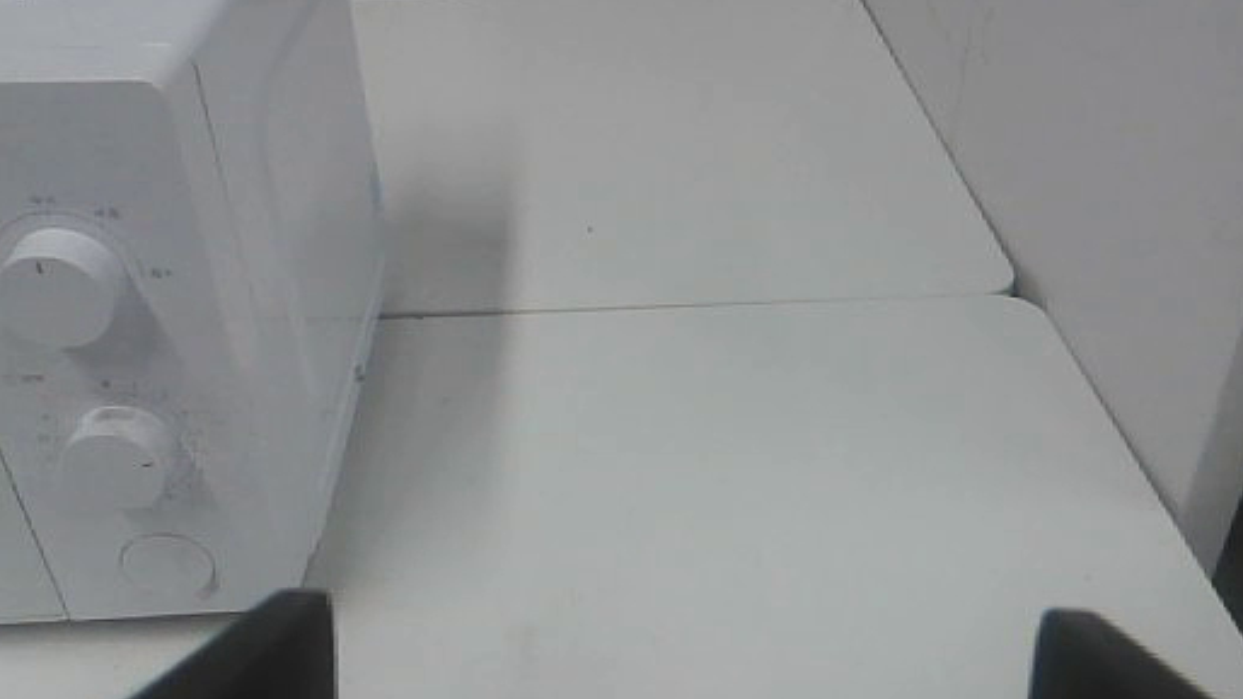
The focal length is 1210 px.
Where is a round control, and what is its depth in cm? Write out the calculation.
Position in the image: (61, 279)
Edge pixels: (34, 341), (81, 233)
Apparent size = √((81 - 34)² + (341 - 233)²) = 118 px
Real size ≈ 4.0 cm
Depth = focal length · real size / apparent size = 1210 · 4.0 / 118 = 41.0 cm
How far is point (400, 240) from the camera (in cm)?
78.1
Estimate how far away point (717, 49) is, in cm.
104.0
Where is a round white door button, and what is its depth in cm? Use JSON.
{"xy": [165, 564], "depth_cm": 49.1}
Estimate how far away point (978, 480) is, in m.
0.60
